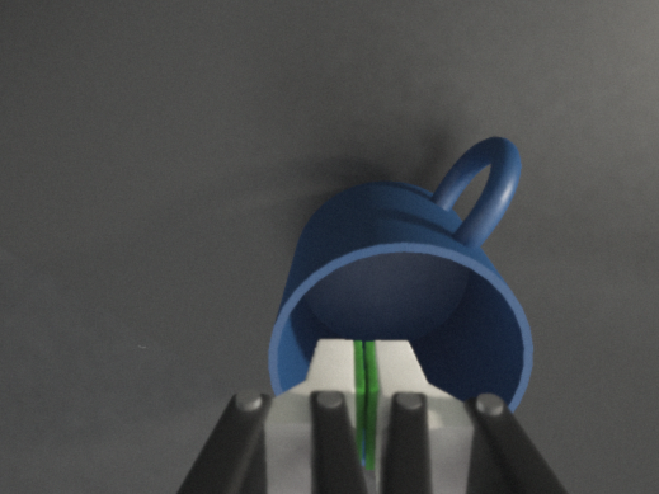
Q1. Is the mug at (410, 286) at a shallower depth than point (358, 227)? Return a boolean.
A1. False

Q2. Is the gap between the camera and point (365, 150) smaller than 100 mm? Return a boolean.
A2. False

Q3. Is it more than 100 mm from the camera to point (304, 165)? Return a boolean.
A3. True

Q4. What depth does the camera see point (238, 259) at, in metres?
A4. Looking through the camera, point (238, 259) is about 0.254 m away.

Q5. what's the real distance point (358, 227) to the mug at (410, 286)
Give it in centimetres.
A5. Point (358, 227) and the mug at (410, 286) are 8.4 cm apart.

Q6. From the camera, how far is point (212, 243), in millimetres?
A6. Relative to the camera, point (212, 243) sits at a depth of 252 mm.

